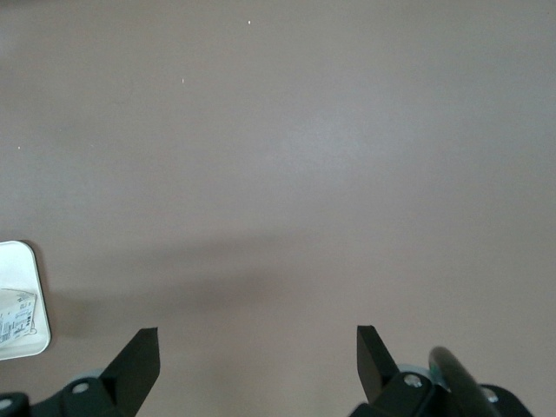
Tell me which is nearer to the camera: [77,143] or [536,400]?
[77,143]

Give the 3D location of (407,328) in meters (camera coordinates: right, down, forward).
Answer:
(0.241, 0.226, 0.636)

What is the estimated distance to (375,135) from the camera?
23.71 inches

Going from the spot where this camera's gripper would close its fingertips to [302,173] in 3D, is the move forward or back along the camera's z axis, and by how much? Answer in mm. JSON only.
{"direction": "forward", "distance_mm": 446}

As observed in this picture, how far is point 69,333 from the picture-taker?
64.2cm

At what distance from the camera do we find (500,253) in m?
0.62

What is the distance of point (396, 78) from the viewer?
59.3 centimetres

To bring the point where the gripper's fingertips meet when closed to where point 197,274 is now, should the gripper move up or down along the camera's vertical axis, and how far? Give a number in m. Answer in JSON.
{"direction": "down", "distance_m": 0.061}

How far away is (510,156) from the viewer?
1.981ft

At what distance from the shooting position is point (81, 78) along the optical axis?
598 millimetres

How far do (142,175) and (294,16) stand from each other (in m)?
0.39

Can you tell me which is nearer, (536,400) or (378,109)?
(378,109)

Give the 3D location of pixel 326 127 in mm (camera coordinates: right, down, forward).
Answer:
(82, -148, 602)

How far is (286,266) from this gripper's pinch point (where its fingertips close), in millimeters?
465

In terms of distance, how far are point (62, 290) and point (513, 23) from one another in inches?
37.54

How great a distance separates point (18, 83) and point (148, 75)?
237 mm

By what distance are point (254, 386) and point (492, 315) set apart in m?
0.47

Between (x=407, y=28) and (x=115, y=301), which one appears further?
(x=115, y=301)

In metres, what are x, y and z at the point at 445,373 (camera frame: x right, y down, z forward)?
(0.060, 0.059, 0.121)

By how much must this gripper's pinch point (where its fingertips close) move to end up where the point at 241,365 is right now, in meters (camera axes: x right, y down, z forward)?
(-0.063, 0.240, 0.482)

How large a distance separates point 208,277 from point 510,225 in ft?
1.87

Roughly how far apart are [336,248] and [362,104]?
0.26 meters

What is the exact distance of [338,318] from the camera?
0.64m

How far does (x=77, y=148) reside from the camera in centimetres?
60.9

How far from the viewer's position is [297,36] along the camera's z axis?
1.927ft
